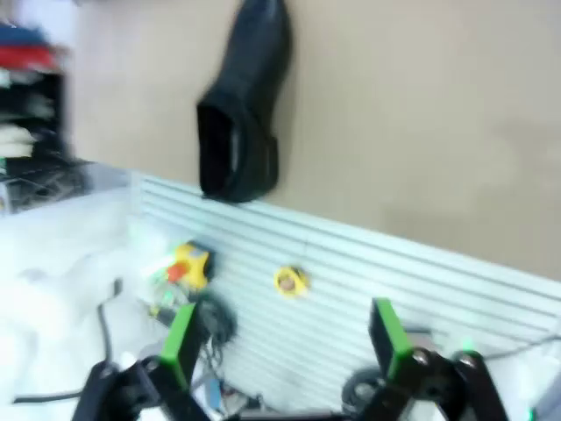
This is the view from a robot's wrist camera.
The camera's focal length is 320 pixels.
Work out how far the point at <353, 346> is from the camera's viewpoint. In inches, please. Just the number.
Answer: 22.6
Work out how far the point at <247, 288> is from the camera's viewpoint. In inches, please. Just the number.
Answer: 26.5
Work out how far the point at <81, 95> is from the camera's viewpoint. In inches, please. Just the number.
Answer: 23.7
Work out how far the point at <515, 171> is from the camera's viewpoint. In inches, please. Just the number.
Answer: 10.0
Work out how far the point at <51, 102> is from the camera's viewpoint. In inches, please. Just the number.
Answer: 46.5
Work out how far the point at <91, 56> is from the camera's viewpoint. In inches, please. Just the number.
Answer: 21.6
